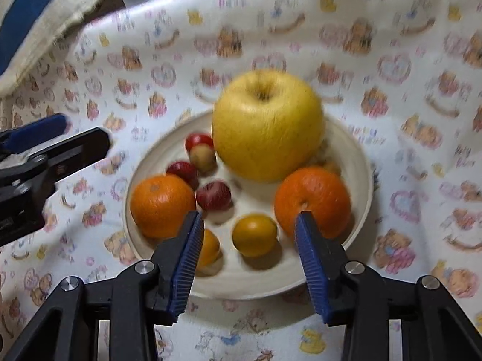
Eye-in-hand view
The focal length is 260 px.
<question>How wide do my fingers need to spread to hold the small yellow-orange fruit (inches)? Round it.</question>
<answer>1 in</answer>
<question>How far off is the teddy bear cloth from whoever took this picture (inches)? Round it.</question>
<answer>9 in</answer>
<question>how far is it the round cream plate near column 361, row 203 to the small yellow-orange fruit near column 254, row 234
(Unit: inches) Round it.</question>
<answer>3 in</answer>
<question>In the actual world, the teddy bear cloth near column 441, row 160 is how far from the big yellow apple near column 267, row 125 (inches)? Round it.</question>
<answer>8 in</answer>
